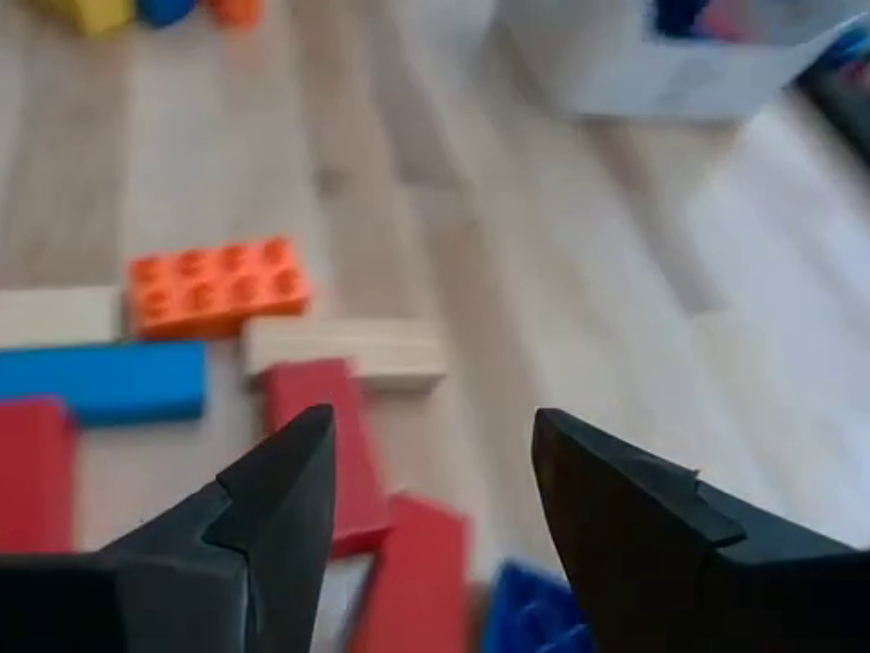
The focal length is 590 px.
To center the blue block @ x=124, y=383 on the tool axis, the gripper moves 9.7 centimetres to the left and 3.0 centimetres down.
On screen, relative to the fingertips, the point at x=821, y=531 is lower.
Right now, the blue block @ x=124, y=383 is 13.0 centimetres from the gripper tips.
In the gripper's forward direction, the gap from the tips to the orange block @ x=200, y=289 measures 11.0 centimetres.
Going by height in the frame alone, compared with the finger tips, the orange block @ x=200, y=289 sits higher.
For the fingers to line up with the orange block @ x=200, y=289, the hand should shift 7.8 centimetres to the left.
